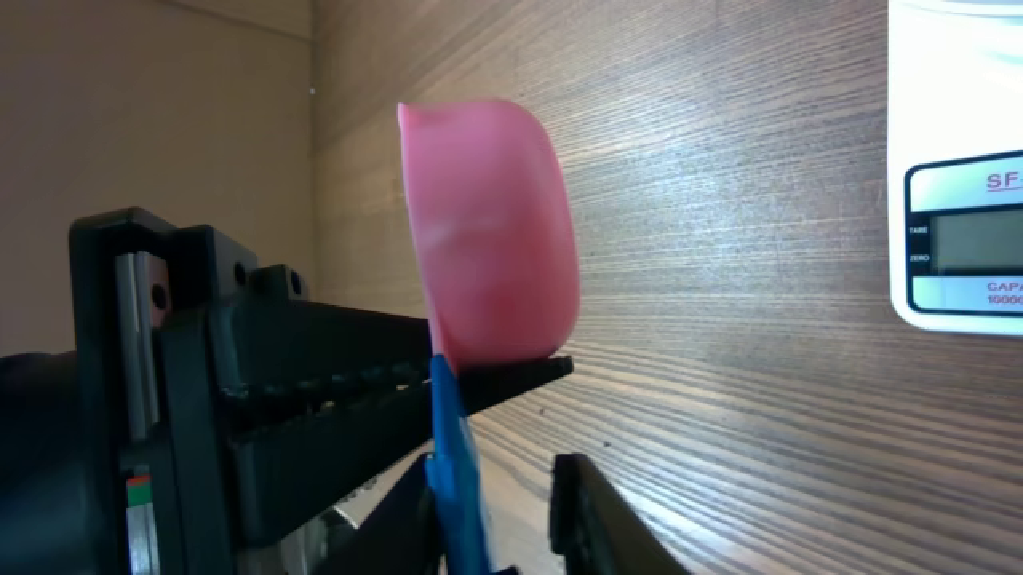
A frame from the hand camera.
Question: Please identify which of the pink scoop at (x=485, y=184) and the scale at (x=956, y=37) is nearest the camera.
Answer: The pink scoop

